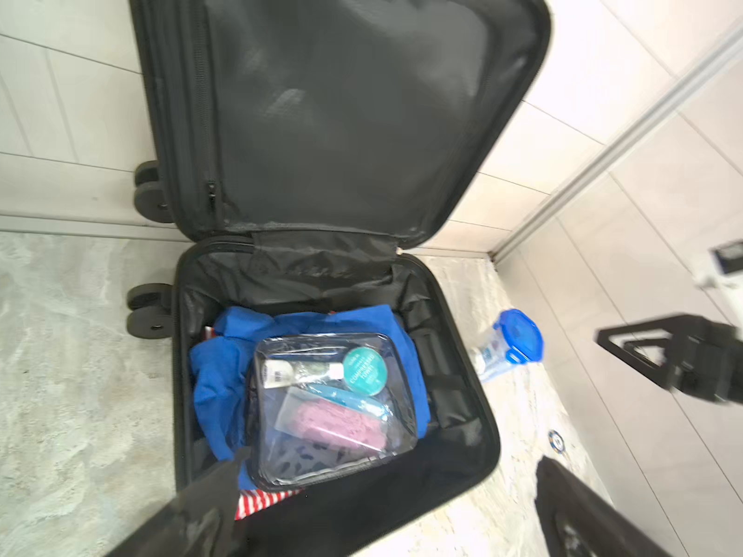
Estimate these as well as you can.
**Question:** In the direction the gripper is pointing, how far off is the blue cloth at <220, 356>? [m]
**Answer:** 0.20

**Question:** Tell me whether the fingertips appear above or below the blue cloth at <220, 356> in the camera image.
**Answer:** below

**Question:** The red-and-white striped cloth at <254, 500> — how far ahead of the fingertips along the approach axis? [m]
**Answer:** 0.12

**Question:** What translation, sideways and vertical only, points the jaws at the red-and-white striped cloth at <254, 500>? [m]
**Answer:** left by 0.12, down by 0.21

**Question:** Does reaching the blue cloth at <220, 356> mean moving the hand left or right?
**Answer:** left

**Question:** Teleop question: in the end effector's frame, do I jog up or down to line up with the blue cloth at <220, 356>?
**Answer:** down

